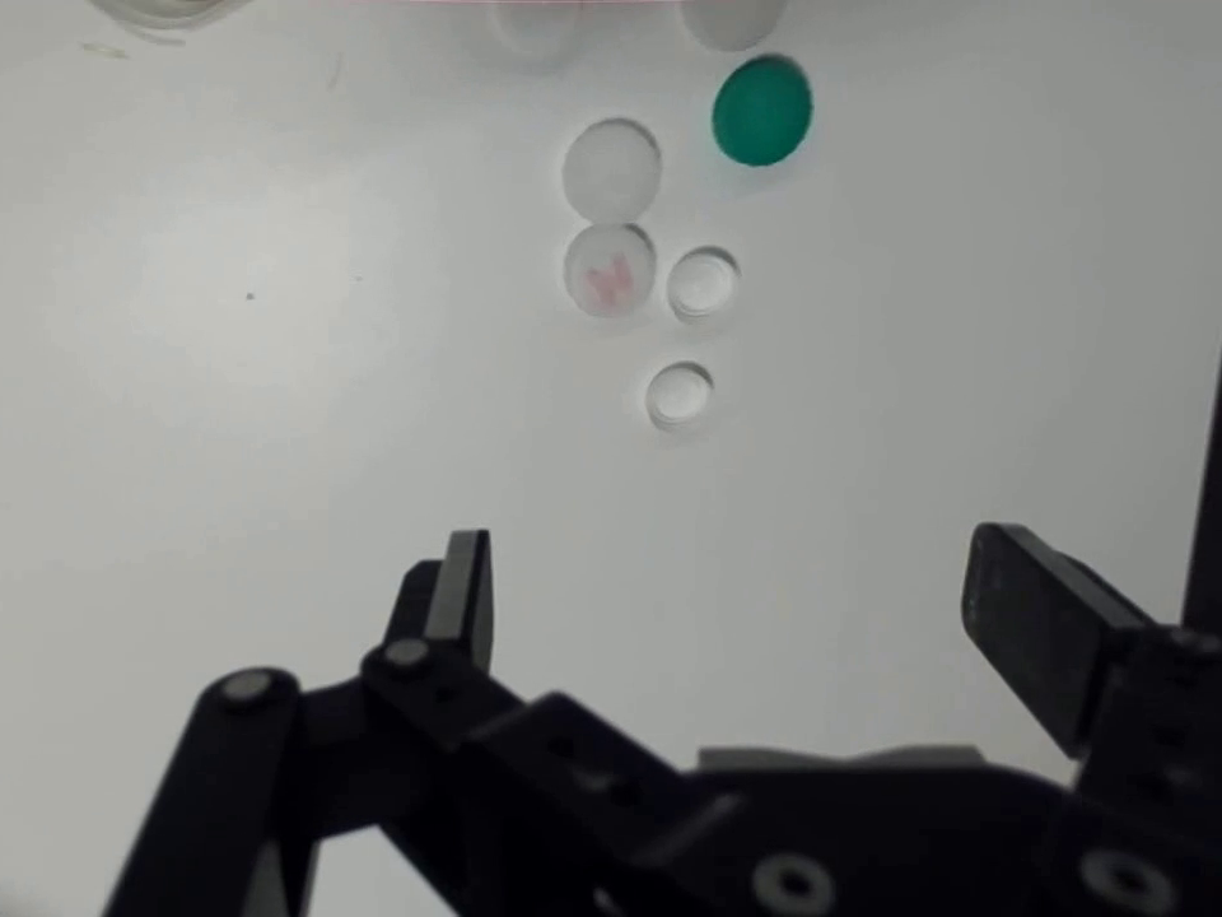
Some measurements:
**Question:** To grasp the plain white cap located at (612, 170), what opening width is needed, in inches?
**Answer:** 1.6

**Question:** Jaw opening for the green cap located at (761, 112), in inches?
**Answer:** 1.6

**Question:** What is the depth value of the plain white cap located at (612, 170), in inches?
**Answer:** 14.2

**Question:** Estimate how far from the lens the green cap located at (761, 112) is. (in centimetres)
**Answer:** 35.3

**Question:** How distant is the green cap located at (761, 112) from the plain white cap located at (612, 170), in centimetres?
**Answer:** 6.4

